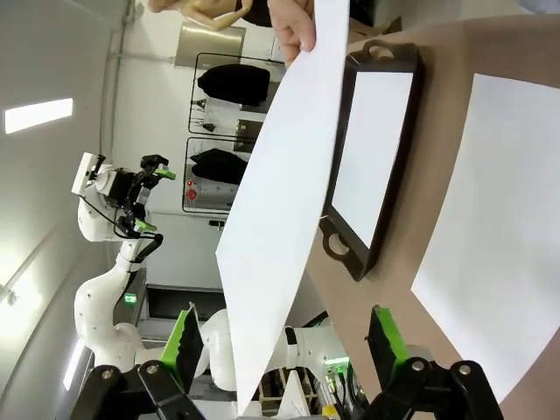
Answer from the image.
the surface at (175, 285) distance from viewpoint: 486 cm
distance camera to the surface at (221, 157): 410 cm
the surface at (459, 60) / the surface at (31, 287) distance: 305 cm
